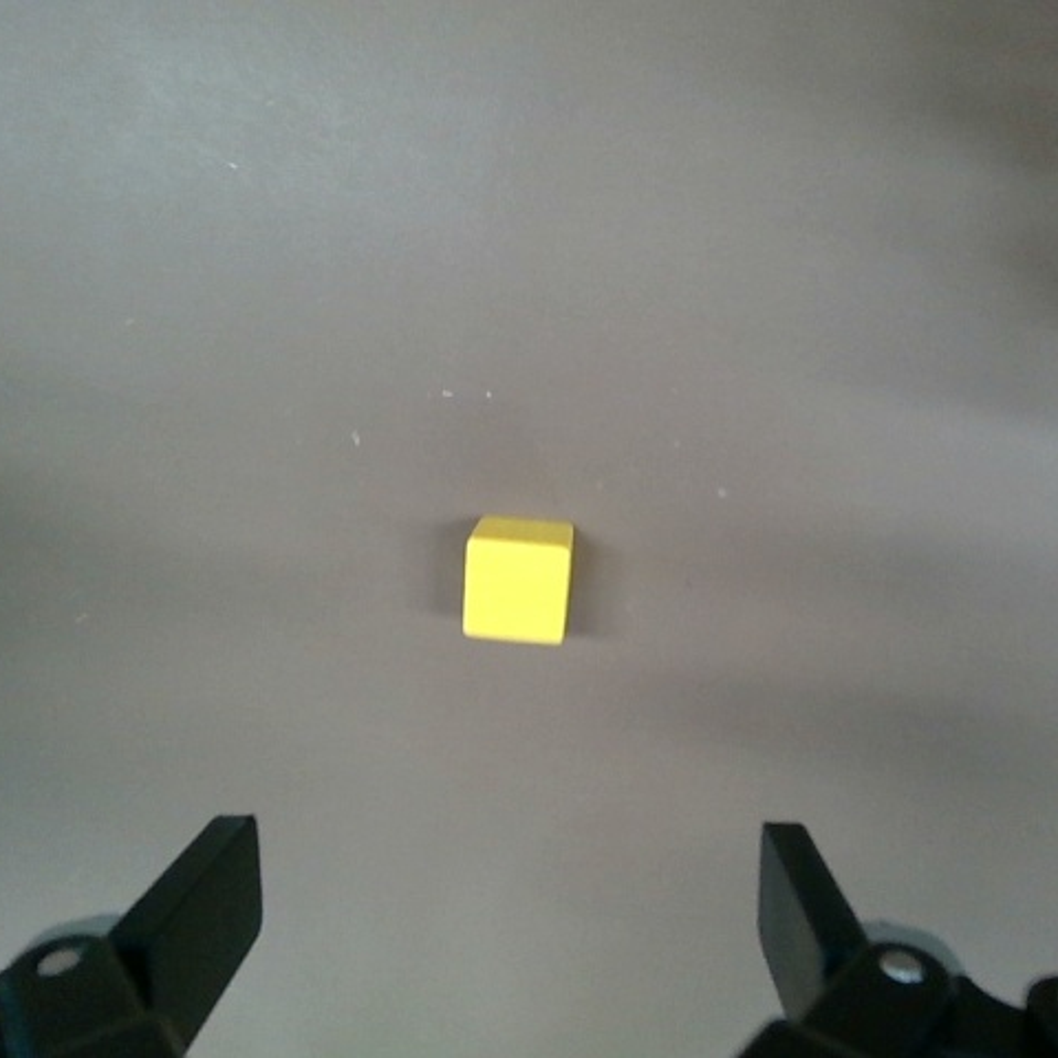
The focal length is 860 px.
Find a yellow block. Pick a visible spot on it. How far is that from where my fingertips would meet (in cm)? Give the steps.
Where the fingertips would meet: at (517, 843), depth ≈ 16.4 cm
Yellow block: at (516, 556), depth ≈ 40.6 cm
Ahead = object depth - fingertip depth = 40.6 - 16.4 = 24.2 cm
Right of the fingertips ≈ -1.6 cm
Down from the fingertips ≈ -4.8 cm
Distance = √(ahead² + right² + down²) = √(24.2² + (-1.6)² + (-4.8)²) = 24.7 cm
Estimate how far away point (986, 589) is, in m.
0.45
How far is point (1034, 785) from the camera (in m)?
0.48
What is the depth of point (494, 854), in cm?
50.7
